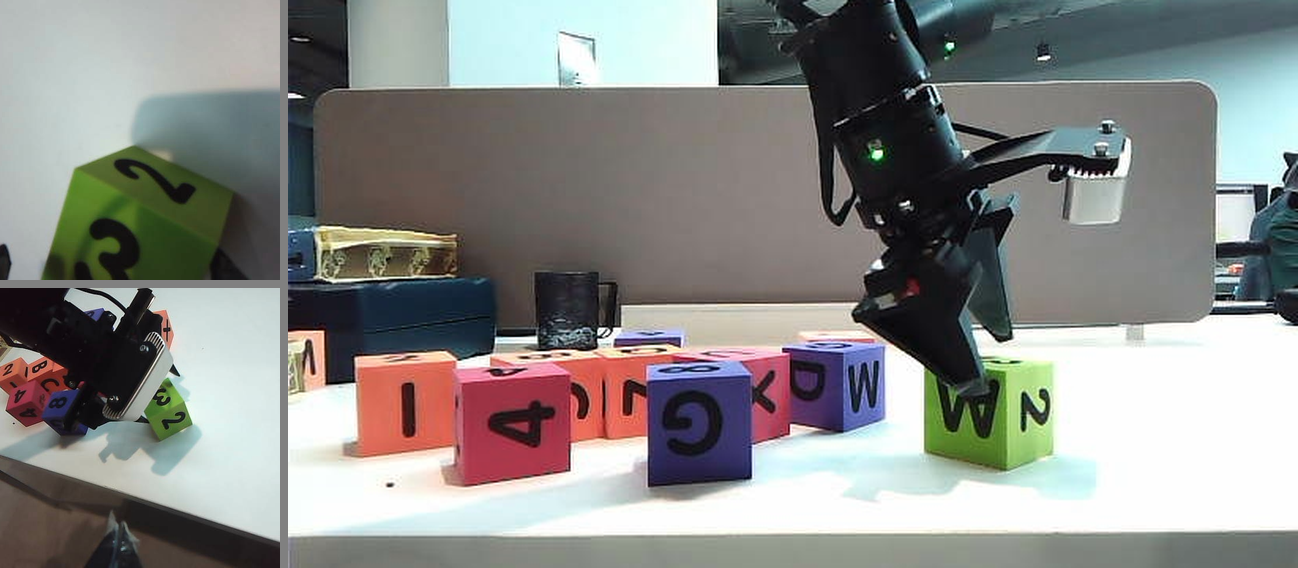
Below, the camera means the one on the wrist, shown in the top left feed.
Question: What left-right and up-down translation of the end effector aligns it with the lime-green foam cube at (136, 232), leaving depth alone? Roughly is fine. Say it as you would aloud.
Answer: one centimetre right and one centimetre up

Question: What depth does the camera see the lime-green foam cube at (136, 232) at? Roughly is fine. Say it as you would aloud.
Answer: nine centimetres

